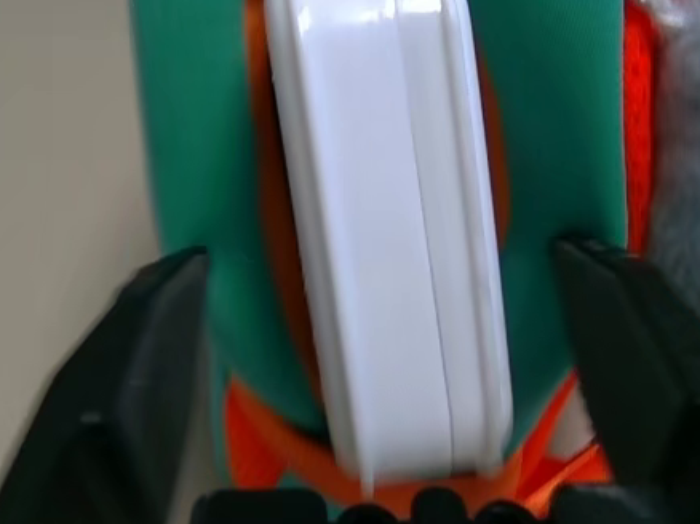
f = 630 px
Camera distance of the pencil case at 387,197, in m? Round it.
~0.10 meters
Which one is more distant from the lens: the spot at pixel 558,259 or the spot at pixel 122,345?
the spot at pixel 558,259
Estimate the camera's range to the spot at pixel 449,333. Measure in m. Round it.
~0.11 meters
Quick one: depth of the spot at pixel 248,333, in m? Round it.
~0.13 meters
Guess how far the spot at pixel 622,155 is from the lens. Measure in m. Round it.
~0.11 meters
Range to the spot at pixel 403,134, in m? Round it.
~0.10 meters
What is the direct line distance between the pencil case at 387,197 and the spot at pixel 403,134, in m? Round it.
~0.01 meters
